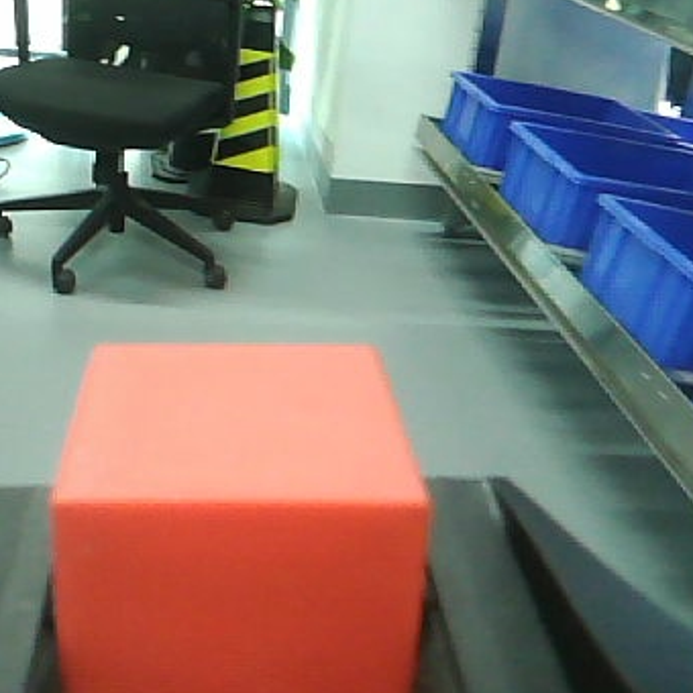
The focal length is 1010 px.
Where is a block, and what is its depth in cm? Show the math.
Pixel: (239, 496)
Edge pixels: (54, 564), (424, 564)
Apparent span = 424 - 54 = 370 px
Real span ≈ 3.3 cm
Depth = focal length * real span / apparent span = 1010 * 3.3 / 370 = 9.0 cm
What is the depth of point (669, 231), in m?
1.63
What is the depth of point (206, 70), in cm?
267.1
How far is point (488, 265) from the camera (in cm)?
273.5
